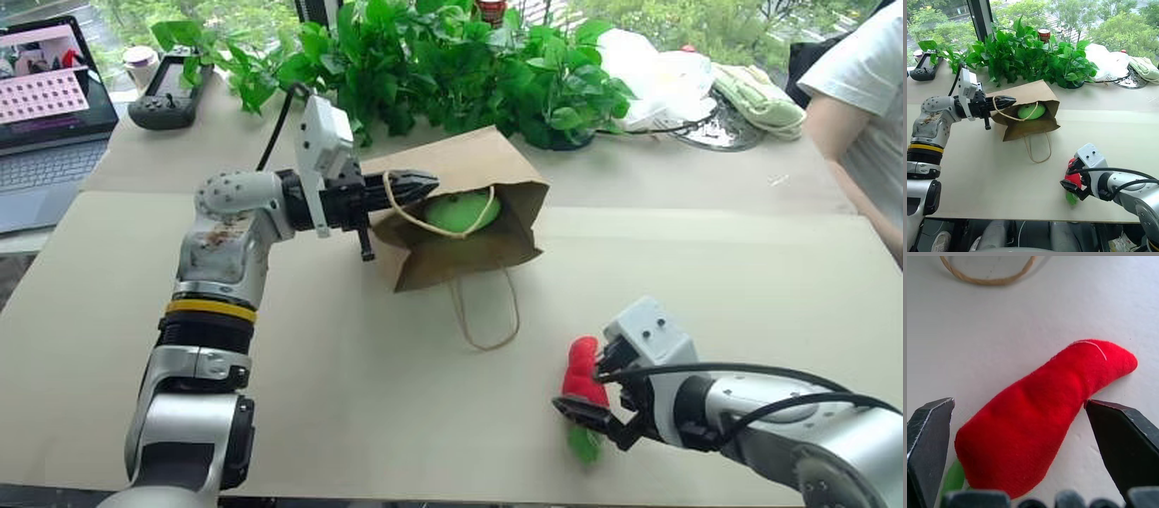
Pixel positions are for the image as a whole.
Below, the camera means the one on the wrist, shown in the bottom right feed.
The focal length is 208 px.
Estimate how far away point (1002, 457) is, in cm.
9.2
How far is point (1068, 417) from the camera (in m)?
0.10
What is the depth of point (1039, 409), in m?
0.10
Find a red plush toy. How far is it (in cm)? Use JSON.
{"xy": [1041, 413], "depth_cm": 10.2}
